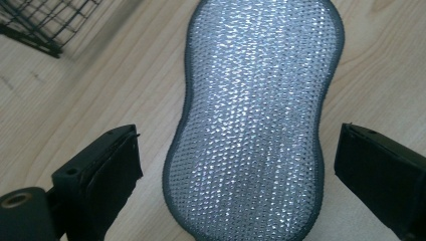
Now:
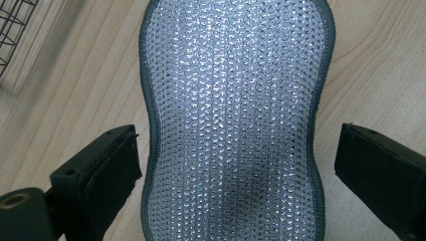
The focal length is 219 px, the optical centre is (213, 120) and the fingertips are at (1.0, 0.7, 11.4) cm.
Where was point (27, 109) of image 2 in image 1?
[81, 72]
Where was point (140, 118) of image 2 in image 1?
[175, 91]
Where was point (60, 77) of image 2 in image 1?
[114, 50]
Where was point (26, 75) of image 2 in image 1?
[86, 45]
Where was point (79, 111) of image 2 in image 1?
[125, 79]
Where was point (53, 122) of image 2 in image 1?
[100, 85]
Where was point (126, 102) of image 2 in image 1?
[165, 76]
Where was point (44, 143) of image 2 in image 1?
[89, 102]
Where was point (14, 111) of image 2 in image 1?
[69, 73]
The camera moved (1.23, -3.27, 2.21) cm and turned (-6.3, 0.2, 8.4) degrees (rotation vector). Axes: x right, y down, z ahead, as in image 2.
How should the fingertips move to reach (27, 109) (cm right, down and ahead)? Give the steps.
Match in image 1: (81, 72)
Lens distortion: small
Corrected for the turn = (81, 72) rotated by (6.3, -0.2, -8.4) degrees = (69, 67)
Parallax in x = 69 - 27 = 42 px
Pixels from centre = 69 - 213 = -144 px
Depth = (focal length * move right - pixels from centre * move ahead) / parallax = (219 * 1.23 - (-144) * 2.21) / 42 = (269.37 - (-318.24)) / 42 = 587.61 / 42 = 14.0 cm
Right of the camera = (x - centre x) * depth / focal length = (27 - 213) * 14.0 / 219 = -11.9 cm
Down from the camera = (y - centre y) * depth / focal length = (109 - 120) * 14.0 / 219 = -0.7 cm
From the fingertips = (right, down, depth) - fingertips = (-11.9, -0.7, 14.0) - (1.0, 0.7, 11.4) = (-12.9, -1.4, 2.6) cm
Would the fingertips close on that exact spot? no
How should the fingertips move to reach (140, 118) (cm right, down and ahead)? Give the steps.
Match in image 1: (175, 91)
Lens distortion: small
Corrected for the turn = (175, 91) rotated by (6.3, -0.2, -8.4) degrees = (168, 72)
Parallax in y = 72 - 118 = -46 px
Pixels from centre = 72 - 120 = -48 px
Depth = (focal length * move down - pixels from centre * move ahead) / parallax = (219 * (-3.27) - (-48) * 2.21) / (-46) = (-716.13 - (-106.08)) / (-46) = -610.05 / (-46) = 13.3 cm
Right of the camera = (x - centre x) * depth / focal length = (140 - 213) * 13.3 / 219 = -4.4 cm
Down from the camera = (y - centre y) * depth / focal length = (118 - 120) * 13.3 / 219 = -0.1 cm
From the fingertips = (right, down, depth) - fingertips = (-4.4, -0.1, 13.3) - (1.0, 0.7, 11.4) = (-5.4, -0.8, 1.9) cm
Would the fingertips close on that exact spot? no
